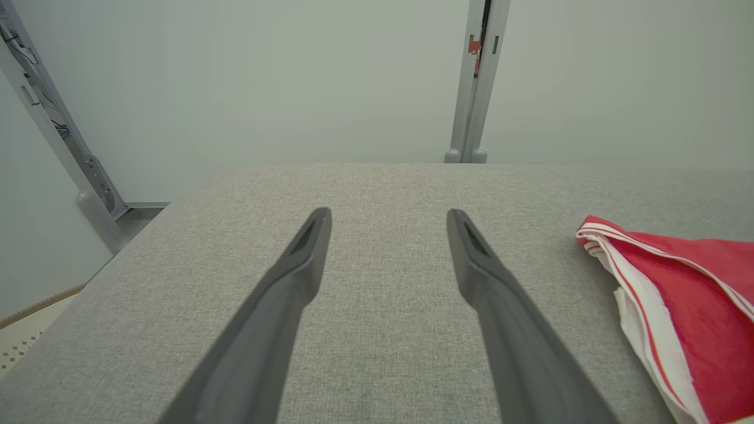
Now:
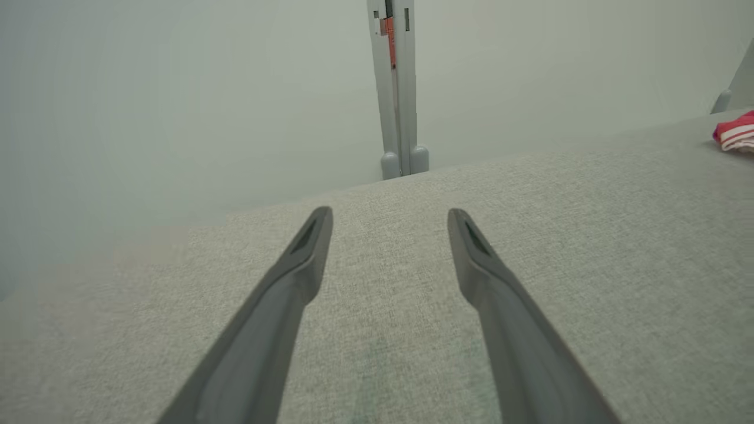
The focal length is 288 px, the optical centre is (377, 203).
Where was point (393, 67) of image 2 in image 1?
[475, 76]
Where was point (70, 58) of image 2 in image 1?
[240, 30]
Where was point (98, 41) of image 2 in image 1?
[263, 22]
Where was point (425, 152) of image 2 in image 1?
[484, 155]
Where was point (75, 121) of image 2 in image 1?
[229, 77]
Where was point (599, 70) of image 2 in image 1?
[659, 116]
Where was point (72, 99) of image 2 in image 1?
[232, 60]
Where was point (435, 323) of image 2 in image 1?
[484, 232]
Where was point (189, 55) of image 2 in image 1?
[323, 44]
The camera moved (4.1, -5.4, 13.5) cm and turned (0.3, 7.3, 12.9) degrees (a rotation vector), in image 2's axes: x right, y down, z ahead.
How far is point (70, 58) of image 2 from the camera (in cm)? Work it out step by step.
Same point in image 1: (240, 30)
Lens distortion: too large to triangulate
Depth by eye ~ 41.3 cm
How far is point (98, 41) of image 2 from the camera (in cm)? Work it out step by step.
Same point in image 1: (263, 22)
Lens distortion: too large to triangulate
Depth by eye ~ 41.2 cm
